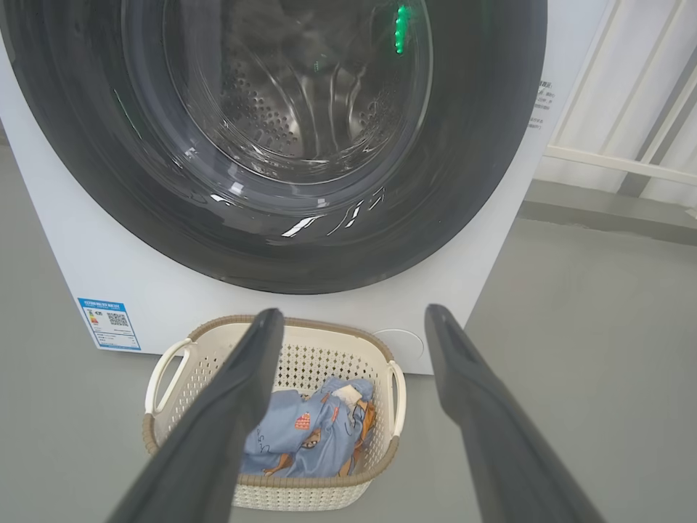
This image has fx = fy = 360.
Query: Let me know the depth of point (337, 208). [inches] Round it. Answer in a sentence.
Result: Looking through the camera, point (337, 208) is about 16 in away.
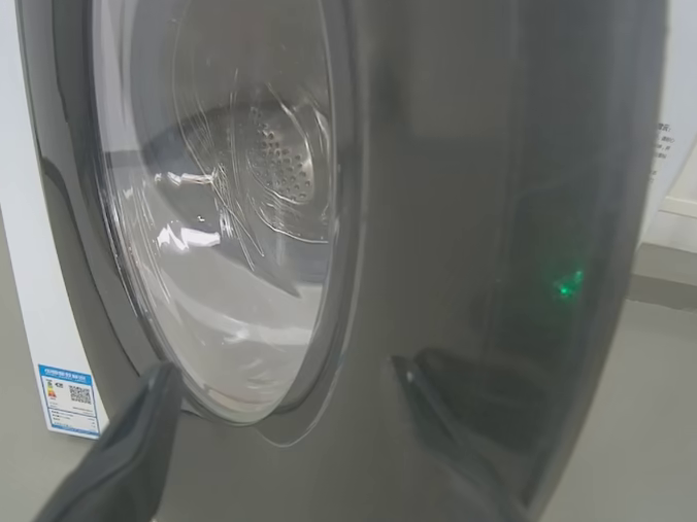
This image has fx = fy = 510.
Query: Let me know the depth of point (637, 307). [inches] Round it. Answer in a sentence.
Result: Looking through the camera, point (637, 307) is about 48 in away.
